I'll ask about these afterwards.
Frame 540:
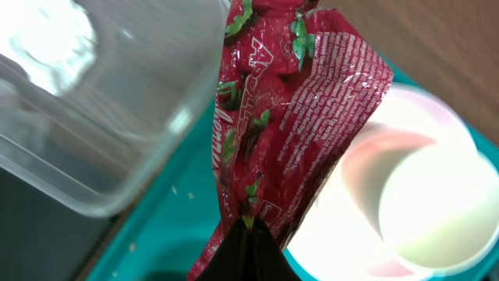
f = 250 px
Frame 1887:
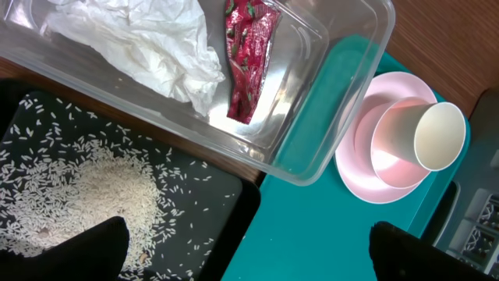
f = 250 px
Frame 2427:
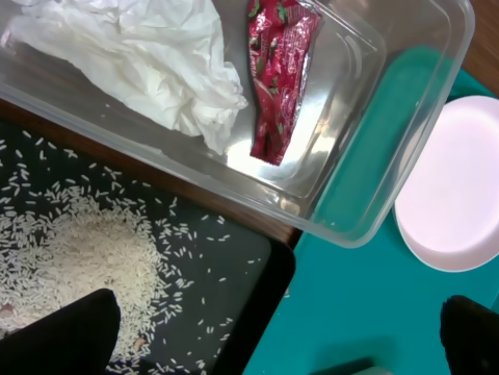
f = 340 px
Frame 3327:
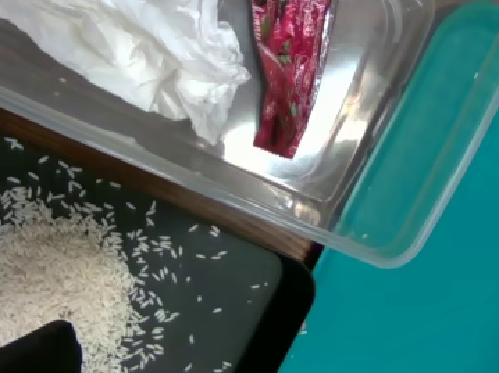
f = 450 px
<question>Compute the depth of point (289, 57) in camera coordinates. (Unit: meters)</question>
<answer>0.260</answer>
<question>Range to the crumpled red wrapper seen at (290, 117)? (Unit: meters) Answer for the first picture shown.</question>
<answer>0.088</answer>
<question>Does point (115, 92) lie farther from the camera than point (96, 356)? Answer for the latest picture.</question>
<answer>No.</answer>
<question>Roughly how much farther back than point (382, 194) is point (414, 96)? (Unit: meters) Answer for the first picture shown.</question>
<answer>0.071</answer>
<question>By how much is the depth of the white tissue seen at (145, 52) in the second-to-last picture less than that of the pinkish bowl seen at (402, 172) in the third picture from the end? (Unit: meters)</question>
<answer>0.136</answer>
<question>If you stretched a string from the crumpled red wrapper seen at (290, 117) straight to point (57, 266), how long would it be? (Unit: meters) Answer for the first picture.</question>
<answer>0.277</answer>
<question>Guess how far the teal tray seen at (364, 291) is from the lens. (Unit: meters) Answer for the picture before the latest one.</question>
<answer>0.351</answer>
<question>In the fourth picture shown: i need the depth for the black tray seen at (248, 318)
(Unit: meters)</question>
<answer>0.323</answer>
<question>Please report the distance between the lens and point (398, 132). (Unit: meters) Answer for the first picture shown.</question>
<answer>0.234</answer>
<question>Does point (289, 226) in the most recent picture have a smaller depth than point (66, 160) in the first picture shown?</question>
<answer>No.</answer>
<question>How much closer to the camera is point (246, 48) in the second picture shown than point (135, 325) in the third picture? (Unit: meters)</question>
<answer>0.048</answer>
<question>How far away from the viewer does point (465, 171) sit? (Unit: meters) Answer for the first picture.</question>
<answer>0.146</answer>
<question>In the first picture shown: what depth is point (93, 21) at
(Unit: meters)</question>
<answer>0.214</answer>
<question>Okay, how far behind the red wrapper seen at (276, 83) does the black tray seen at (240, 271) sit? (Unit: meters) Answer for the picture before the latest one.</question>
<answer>0.060</answer>
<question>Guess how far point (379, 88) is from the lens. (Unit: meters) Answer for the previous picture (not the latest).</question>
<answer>0.300</answer>
